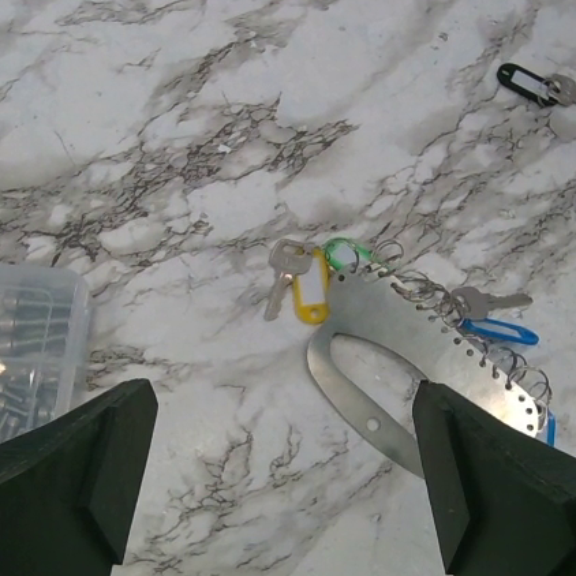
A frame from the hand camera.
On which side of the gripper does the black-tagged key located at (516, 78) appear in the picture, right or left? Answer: Right
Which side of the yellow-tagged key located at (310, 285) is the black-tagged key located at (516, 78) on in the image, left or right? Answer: Right
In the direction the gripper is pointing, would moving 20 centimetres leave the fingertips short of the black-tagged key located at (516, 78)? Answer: Yes
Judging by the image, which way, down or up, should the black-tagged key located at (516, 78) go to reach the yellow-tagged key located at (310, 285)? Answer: Down
